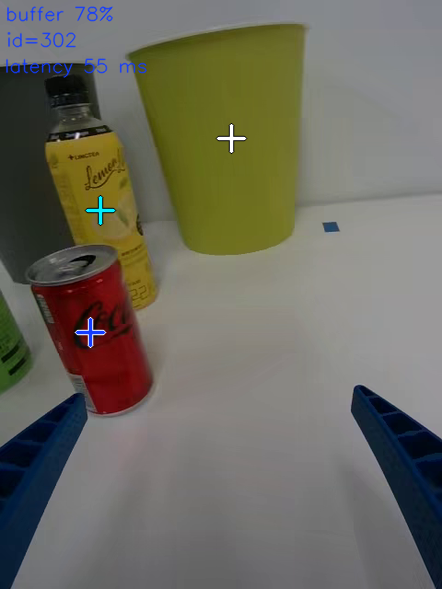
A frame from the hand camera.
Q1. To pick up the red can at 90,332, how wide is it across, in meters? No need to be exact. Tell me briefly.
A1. My estimate is 0.05 meters.

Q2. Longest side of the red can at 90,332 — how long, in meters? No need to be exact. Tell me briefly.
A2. Looks like 0.11 meters.

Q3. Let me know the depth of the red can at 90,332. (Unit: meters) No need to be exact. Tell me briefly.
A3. Looks like 0.21 meters.

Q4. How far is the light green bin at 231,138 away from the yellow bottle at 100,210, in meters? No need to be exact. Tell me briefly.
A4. The distance is about 0.16 meters.

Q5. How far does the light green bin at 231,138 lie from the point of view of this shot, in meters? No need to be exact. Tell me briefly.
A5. 0.38 meters, roughly.

